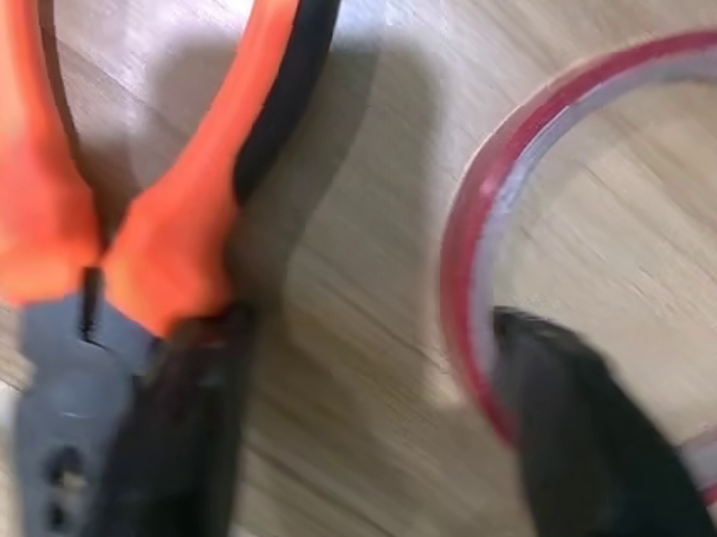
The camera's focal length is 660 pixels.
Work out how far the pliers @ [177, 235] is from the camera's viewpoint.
0.108 m.
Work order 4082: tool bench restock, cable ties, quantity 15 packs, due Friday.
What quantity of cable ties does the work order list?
15 packs
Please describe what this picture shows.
A pair of pliers with orange and black handles and a red ring with a pale inner side, which looks like a roll of tape, lie on a wooden surface behind two blurry dark gripper fingers.
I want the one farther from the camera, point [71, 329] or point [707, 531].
Point [71, 329].
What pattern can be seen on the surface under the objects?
The surface has a light brown wood grain pattern with streaks running diagonally.
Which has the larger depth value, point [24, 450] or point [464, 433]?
Point [464, 433].
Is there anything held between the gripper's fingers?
No, the two dark fingers are apart with no object clamped between them.
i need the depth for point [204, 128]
0.111 m.
